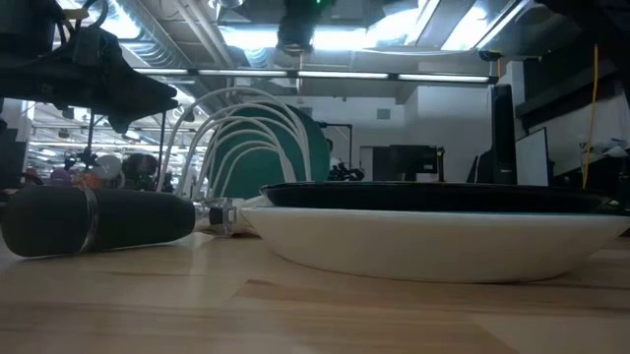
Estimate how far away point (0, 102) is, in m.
0.404
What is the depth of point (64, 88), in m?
0.400
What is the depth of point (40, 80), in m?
0.390
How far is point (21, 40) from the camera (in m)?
0.395
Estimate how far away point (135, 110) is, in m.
0.459
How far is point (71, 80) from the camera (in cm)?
39.9
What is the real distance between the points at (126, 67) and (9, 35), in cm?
13.4
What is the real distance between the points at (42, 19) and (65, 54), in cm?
5.2
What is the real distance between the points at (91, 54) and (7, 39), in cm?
14.2
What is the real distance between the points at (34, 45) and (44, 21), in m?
0.034
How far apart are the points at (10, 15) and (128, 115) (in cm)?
16.3
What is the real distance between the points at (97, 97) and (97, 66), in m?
0.075
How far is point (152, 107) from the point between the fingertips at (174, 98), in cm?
3.6
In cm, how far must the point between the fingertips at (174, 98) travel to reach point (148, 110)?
4.2
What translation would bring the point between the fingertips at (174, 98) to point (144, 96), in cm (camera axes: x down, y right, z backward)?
0.7, -2.3, 4.0
